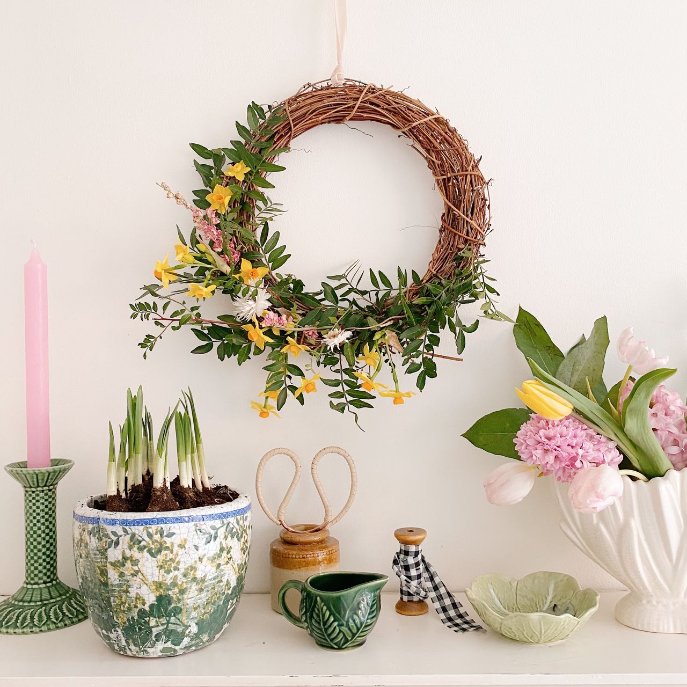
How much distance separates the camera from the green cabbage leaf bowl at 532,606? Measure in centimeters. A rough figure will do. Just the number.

100

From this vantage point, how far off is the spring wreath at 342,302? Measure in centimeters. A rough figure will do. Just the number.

108

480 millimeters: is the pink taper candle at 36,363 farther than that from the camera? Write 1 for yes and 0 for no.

1

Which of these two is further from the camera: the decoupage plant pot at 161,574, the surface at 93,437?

surface at 93,437

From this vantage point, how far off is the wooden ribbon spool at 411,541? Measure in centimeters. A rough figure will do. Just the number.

99

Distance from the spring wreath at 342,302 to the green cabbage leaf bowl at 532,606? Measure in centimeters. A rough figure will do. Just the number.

37

